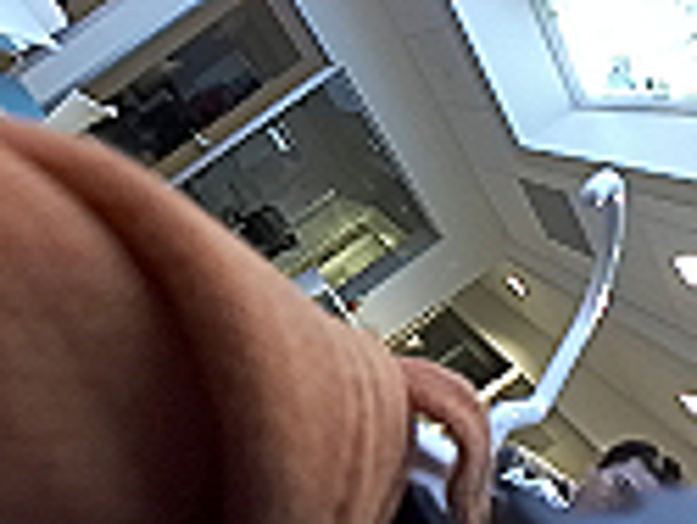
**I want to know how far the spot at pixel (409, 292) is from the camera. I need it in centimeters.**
423.3 cm

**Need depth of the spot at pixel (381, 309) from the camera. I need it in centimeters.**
421.2 cm

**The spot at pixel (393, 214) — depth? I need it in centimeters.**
436.8 cm

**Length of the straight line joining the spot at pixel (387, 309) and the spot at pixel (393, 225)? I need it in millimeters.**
734 mm

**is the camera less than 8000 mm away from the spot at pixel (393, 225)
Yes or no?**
yes

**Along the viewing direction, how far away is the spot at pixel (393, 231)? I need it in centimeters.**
437.7 cm

